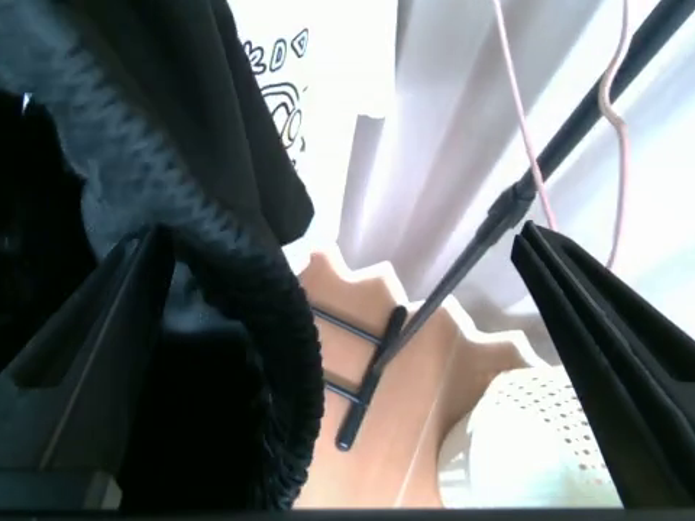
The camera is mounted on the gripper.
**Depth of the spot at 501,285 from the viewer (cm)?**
114.9cm

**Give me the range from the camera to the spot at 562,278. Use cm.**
14.0cm

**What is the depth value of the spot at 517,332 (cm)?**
130.4cm

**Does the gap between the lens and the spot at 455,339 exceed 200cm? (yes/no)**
no

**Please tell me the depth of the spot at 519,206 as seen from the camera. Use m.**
0.504m

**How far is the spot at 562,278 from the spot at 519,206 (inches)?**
15.2in

